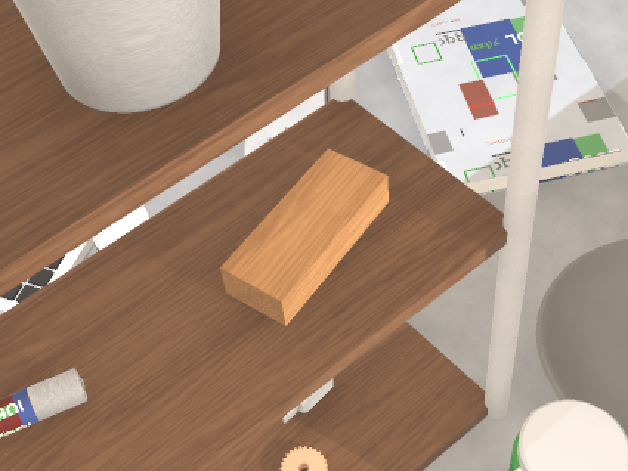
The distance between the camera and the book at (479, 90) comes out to 93.0 centimeters.
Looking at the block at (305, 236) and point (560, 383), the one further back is point (560, 383).
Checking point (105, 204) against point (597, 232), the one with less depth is point (105, 204).
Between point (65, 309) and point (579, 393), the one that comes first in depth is point (65, 309).
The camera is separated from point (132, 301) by 57.3 centimeters.
